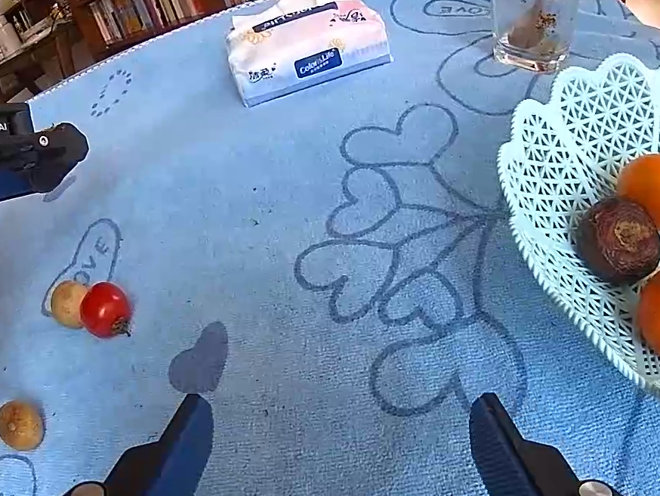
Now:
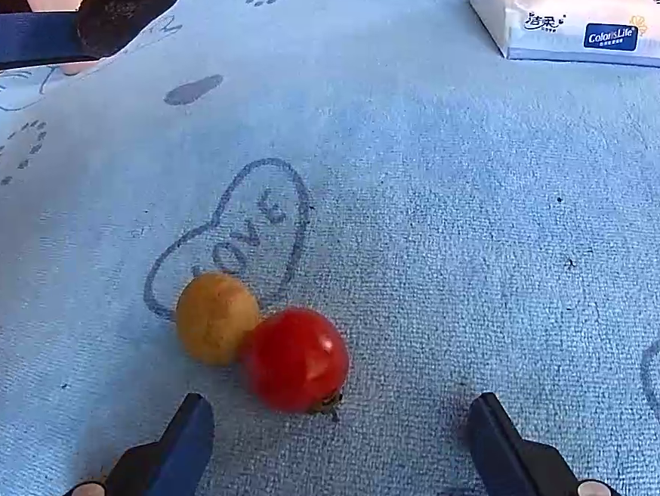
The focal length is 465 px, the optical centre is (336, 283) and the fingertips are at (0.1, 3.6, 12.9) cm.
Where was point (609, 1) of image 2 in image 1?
[310, 38]
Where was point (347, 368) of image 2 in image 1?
[132, 310]
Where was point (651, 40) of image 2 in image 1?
[353, 51]
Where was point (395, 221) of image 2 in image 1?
[158, 232]
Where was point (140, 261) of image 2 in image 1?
[37, 294]
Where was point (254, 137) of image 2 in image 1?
[93, 209]
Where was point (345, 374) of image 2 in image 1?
[131, 313]
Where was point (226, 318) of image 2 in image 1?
[70, 298]
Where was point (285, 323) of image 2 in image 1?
[91, 291]
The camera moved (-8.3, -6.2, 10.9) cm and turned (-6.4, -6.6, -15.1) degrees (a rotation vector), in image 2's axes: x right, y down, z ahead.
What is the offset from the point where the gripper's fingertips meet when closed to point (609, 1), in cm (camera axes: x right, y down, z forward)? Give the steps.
Match in image 1: (310, 38)
Lens distortion: too large to triangulate
Depth by eye ≈ 18.9 cm
Right of the camera ≈ 15.1 cm
Down from the camera ≈ -15.6 cm
Offset = (right, down, depth) - fingertips = (15.1, -15.6, 18.9) - (0.1, 3.6, 12.9) = (15.0, -19.2, 6.0) cm
Between the fingers? no
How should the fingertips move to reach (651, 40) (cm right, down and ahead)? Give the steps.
Match in image 1: (353, 51)
Lens distortion: too large to triangulate
Depth by eye ≈ 19.8 cm
Right of the camera ≈ 18.4 cm
Down from the camera ≈ -14.2 cm
Offset = (right, down, depth) - fingertips = (18.4, -14.2, 19.8) - (0.1, 3.6, 12.9) = (18.3, -17.8, 6.9) cm
Between the fingers? no
